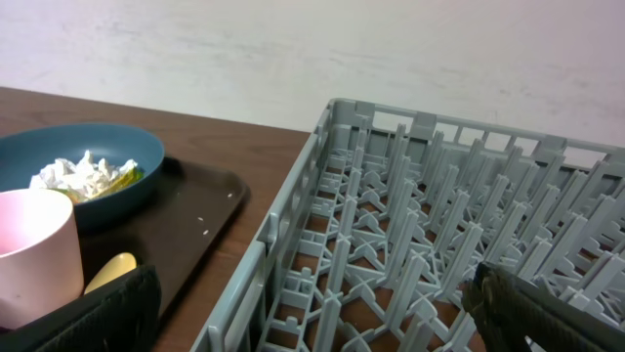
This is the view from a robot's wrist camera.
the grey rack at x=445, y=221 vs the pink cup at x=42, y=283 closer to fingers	The pink cup.
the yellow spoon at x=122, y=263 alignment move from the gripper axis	Left: 6.7 inches, down: 4.7 inches.
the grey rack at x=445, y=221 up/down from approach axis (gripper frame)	Down: 4.3 inches.
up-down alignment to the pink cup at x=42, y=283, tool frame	Down: 3.4 inches.
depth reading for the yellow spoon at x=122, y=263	11.1 inches.
